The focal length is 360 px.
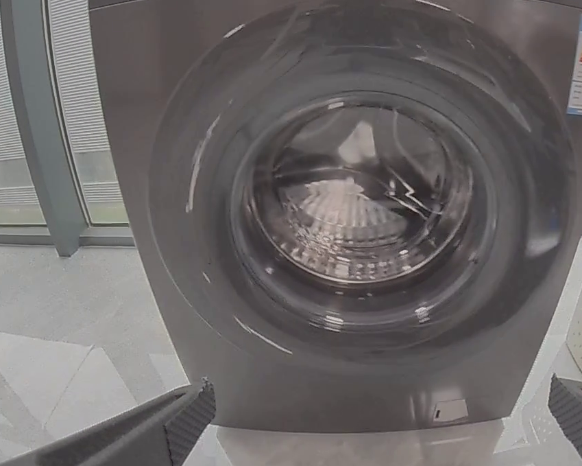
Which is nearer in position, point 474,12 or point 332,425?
point 474,12

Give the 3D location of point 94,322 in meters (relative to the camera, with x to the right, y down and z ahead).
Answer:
(-0.570, 0.255, 0.987)

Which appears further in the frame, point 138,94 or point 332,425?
point 332,425

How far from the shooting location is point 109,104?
37.6 cm

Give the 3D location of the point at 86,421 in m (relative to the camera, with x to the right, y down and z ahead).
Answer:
(-0.460, 0.404, 0.704)

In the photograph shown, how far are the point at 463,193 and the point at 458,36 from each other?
17.6 centimetres

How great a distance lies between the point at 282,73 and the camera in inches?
13.10

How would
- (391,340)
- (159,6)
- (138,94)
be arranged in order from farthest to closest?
(391,340) → (138,94) → (159,6)

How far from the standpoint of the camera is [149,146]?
0.393m

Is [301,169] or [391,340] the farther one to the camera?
[391,340]

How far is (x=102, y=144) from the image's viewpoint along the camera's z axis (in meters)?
1.241

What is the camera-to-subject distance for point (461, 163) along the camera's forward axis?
13.92 inches

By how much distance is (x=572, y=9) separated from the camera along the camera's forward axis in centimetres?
23.9

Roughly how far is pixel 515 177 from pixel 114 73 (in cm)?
45.7

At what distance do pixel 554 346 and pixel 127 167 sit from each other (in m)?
0.953

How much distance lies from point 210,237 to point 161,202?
68 millimetres

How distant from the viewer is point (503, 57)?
0.925ft

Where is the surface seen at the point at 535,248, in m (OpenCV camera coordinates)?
(0.304, 0.024, 0.381)

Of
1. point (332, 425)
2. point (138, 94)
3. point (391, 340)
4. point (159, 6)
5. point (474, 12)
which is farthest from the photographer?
point (332, 425)

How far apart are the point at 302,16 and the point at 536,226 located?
0.356 meters

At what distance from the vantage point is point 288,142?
1.238 feet

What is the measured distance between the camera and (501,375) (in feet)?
1.655

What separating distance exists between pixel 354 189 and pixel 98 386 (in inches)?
30.44
